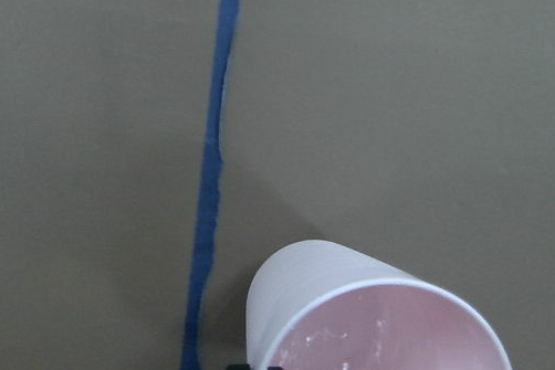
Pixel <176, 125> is 0.0 cm above the table.
